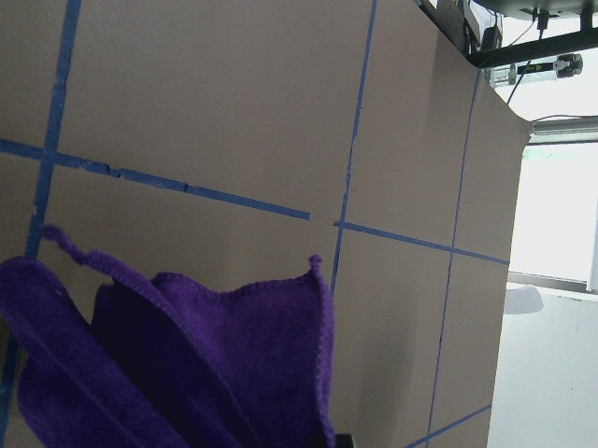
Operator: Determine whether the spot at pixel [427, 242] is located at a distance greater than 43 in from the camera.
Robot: no
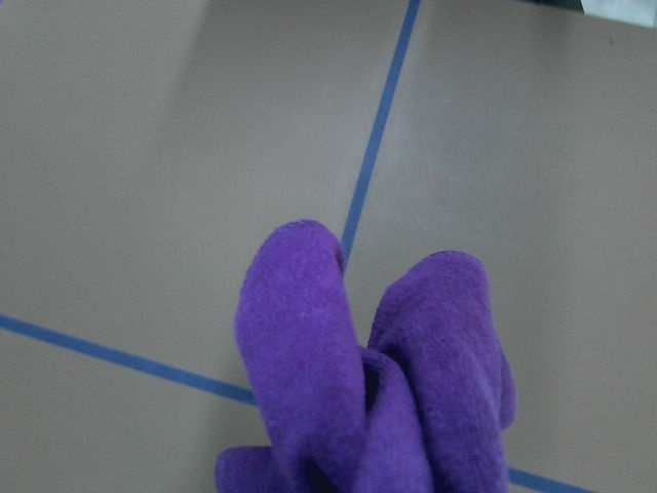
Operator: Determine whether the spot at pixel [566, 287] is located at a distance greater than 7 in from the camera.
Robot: yes
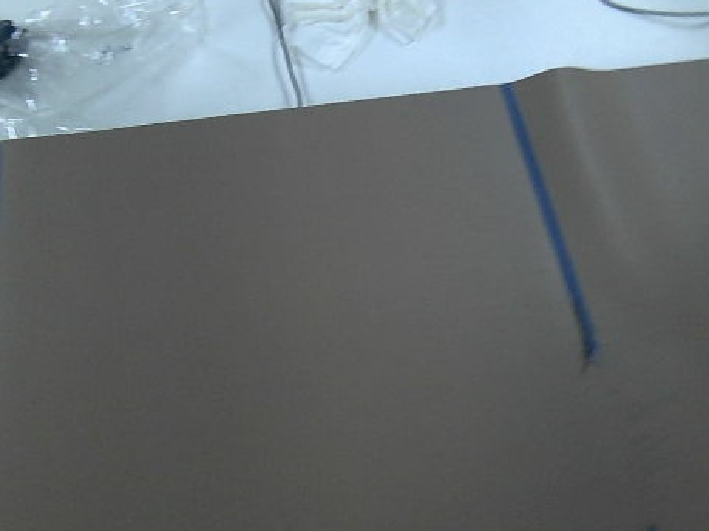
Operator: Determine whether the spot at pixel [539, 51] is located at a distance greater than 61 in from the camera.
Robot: no
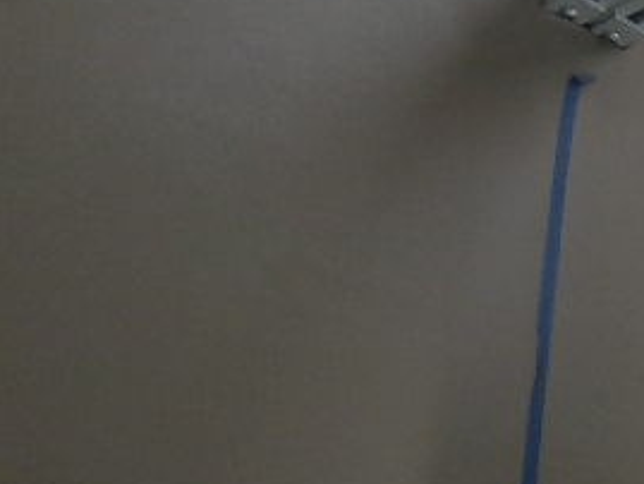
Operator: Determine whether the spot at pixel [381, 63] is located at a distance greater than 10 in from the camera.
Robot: yes
